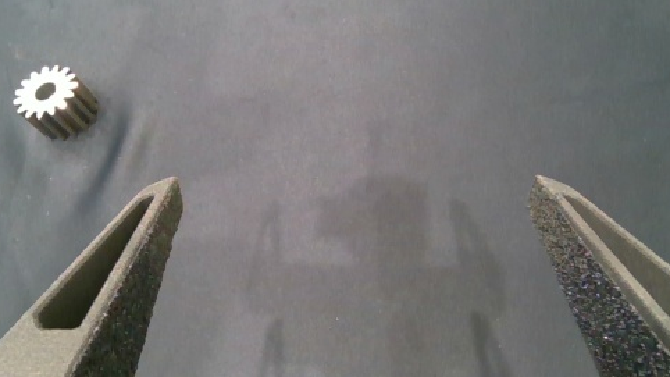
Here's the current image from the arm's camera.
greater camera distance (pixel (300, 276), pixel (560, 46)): pixel (560, 46)
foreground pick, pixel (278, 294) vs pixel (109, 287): pixel (109, 287)
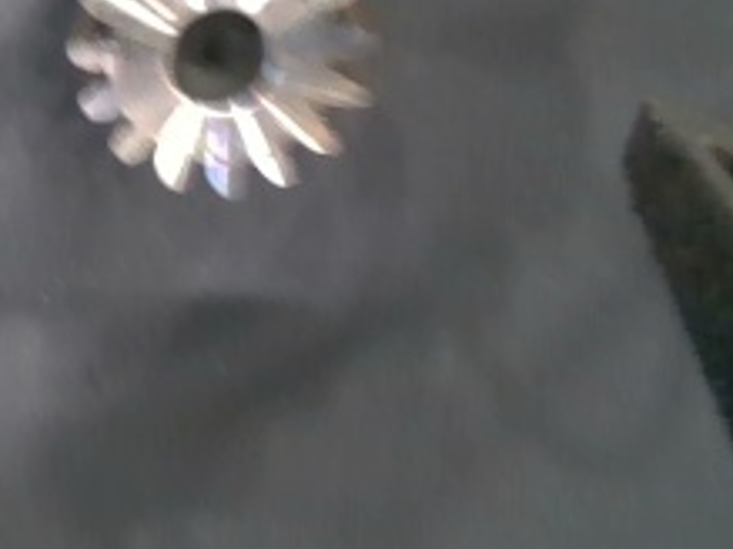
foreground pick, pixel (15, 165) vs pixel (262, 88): pixel (262, 88)
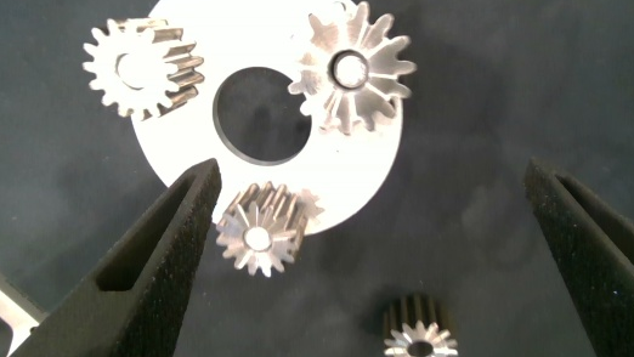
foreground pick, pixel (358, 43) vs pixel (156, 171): pixel (358, 43)
